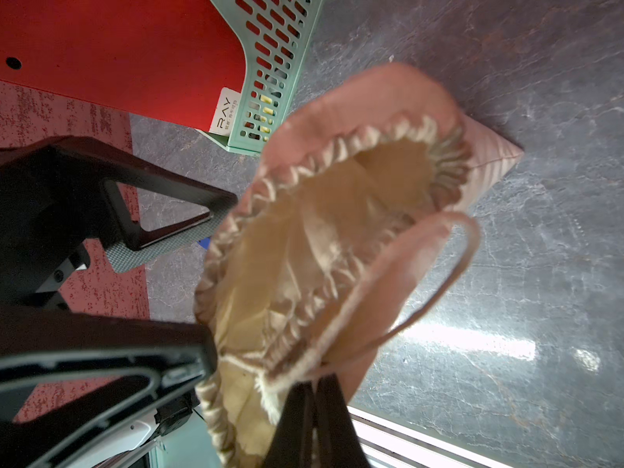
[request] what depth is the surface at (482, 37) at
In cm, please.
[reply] I'd say 26.0 cm.
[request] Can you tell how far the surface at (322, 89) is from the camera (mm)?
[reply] About 360 mm.
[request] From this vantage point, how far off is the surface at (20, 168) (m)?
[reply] Depth: 0.101 m.
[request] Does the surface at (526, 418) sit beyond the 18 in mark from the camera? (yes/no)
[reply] No
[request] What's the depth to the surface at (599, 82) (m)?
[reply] I'd estimate 0.221 m.
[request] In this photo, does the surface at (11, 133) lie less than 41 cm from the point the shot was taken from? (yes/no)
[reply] No
